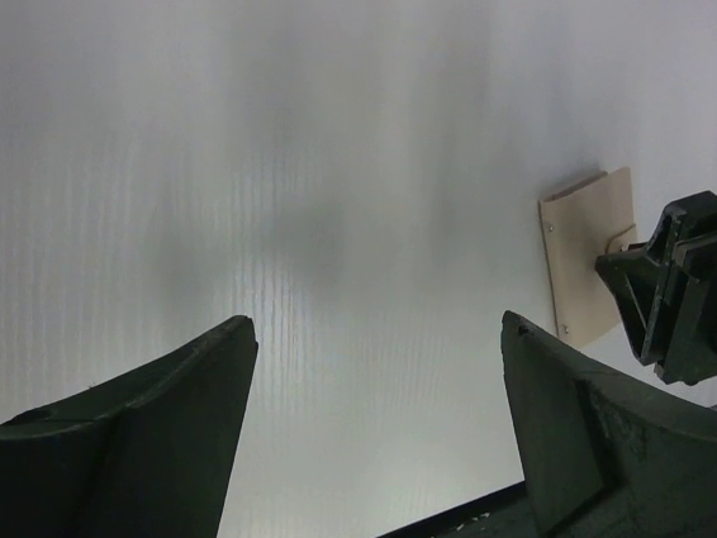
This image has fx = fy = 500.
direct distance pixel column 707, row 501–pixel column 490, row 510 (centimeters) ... 30.5
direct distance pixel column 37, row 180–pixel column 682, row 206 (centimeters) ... 25.2
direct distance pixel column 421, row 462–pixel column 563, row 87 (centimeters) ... 24.3
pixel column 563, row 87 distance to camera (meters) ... 0.303
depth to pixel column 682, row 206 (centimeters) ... 20.7
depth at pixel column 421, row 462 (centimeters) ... 28.4
